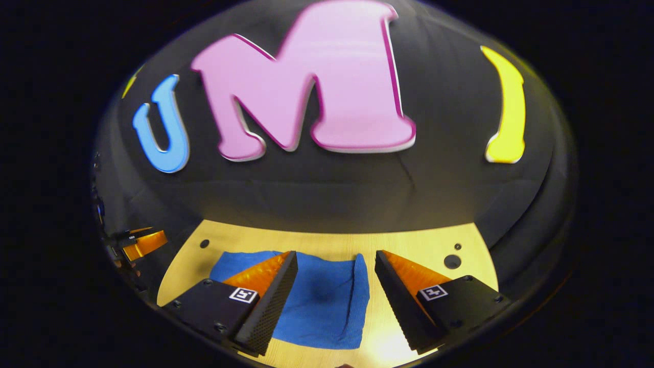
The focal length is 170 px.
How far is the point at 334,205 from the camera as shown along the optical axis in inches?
14.66

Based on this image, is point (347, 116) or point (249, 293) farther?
point (347, 116)

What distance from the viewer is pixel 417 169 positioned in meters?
0.268

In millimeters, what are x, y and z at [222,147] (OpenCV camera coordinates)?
(-226, -98, 286)

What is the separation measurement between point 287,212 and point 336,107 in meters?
0.312

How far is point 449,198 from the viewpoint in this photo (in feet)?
1.015

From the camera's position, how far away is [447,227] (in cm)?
41.8

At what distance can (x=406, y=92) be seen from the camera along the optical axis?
6.85 inches

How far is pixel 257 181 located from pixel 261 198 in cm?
6.1

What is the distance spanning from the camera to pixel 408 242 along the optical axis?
410mm

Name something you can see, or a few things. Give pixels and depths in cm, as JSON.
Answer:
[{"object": "pale wooden table", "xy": [409, 243], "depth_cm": 40.7}]

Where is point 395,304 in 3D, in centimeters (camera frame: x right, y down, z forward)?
(4.5, 8.8, 7.5)

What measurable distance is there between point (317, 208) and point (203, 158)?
0.323 m

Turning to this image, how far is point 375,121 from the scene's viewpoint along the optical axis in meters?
0.207

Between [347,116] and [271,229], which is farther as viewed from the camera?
[271,229]

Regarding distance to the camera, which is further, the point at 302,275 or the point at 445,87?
the point at 302,275

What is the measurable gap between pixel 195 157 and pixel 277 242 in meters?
0.373

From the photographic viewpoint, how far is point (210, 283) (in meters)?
0.061
